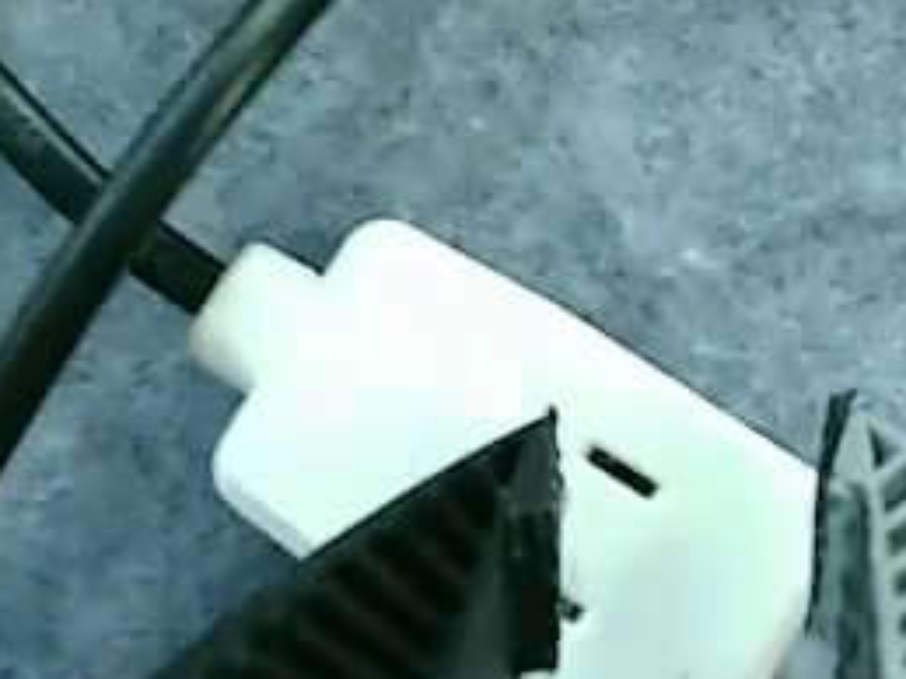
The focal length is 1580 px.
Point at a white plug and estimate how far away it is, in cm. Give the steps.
Position in the image: (379, 369)
Edge pixels: (217, 294), (783, 663)
Size in pixels = √((783 - 217)² + (663 - 294)²) = 676 px
Real size ≈ 5.9 cm
Depth = focal length · real size / size in pixels = 1580 · 5.9 / 676 = 13.8 cm
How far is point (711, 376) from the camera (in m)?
0.156
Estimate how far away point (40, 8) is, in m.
0.153
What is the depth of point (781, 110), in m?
0.159
